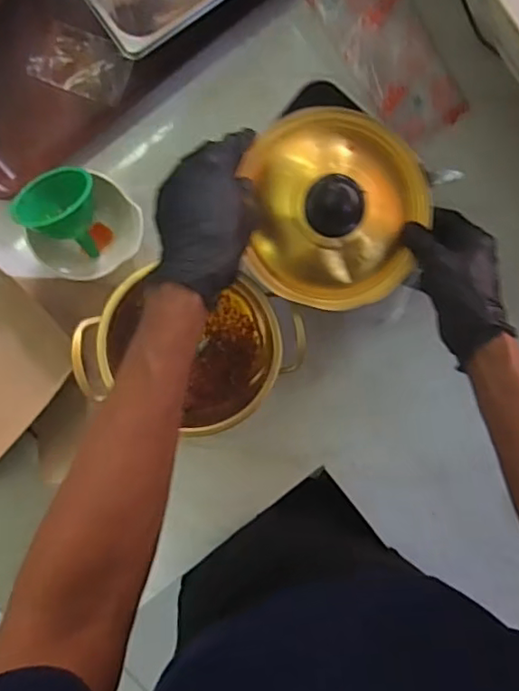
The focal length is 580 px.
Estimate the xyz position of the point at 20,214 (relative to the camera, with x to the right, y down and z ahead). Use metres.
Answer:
(-0.226, -0.126, 0.573)

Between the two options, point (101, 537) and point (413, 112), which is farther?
point (413, 112)

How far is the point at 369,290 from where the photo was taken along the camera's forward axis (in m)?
0.526

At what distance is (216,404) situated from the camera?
634mm

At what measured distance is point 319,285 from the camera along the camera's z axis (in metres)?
0.528

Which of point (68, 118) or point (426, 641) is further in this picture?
point (68, 118)

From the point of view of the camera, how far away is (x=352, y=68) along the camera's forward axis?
620 millimetres

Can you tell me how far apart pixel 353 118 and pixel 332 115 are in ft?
0.062

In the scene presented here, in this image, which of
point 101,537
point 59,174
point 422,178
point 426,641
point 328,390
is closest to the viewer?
point 101,537

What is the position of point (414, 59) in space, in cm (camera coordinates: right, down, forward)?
(16.8, -30.7, 60.4)

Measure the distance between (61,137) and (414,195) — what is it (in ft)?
1.224

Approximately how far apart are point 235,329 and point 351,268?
6.64 inches

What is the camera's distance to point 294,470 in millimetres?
664

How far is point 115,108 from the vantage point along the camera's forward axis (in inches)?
24.55

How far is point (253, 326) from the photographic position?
2.103 ft

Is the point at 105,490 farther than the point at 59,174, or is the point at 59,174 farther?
the point at 59,174

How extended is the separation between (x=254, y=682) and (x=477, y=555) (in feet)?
1.197

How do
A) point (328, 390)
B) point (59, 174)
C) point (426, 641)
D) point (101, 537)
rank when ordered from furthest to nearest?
1. point (328, 390)
2. point (59, 174)
3. point (426, 641)
4. point (101, 537)

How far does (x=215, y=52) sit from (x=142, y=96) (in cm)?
9.1

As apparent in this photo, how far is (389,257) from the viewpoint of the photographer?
1.717ft

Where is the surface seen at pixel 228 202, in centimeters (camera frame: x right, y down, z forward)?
(-2.1, -10.6, 43.1)

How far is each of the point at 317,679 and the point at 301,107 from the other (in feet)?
1.518

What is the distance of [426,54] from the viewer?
604 millimetres
